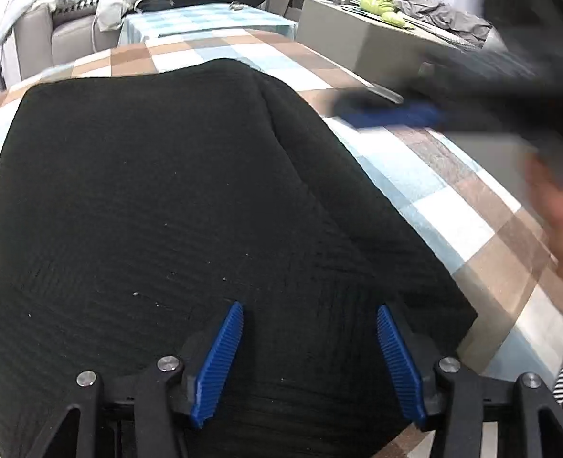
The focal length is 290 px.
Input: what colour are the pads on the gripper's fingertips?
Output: blue
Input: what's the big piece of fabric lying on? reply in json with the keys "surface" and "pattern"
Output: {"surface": "table with a cloth on it", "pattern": "checked"}
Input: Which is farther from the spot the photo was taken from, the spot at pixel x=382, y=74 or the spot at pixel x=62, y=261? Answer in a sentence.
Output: I think the spot at pixel x=382, y=74.
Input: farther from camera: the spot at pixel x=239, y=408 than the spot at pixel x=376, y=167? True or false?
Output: false
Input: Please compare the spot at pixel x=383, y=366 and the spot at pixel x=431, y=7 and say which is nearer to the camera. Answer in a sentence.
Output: Pretty sure it's the spot at pixel x=383, y=366.
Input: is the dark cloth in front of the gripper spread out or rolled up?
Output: spread out, with a fold along one side
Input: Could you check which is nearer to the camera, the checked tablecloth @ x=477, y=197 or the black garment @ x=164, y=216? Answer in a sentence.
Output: The black garment is nearer the lens.
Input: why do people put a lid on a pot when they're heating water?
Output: it keeps the heat in so the water boils faster.
